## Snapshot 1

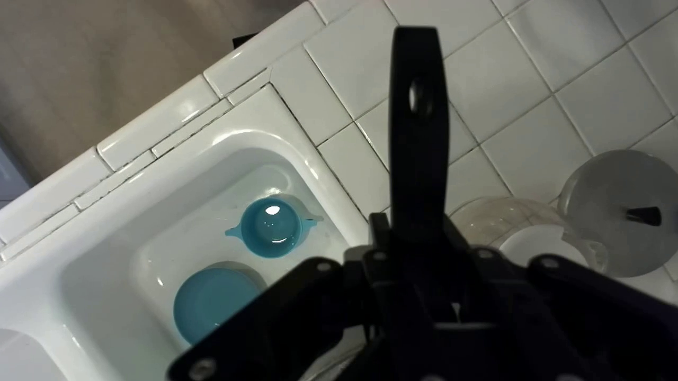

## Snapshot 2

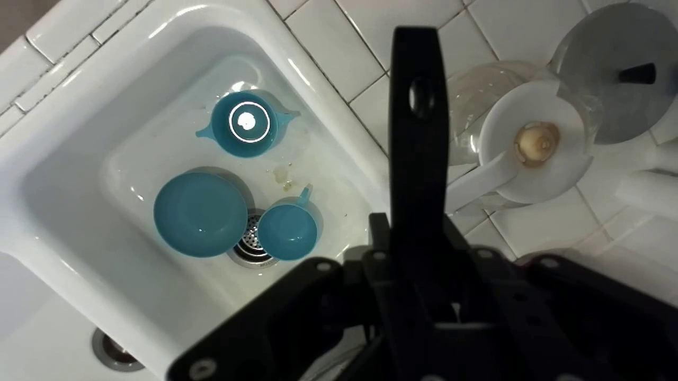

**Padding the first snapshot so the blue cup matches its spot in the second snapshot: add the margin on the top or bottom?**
Bottom

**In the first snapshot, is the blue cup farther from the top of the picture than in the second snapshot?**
Yes

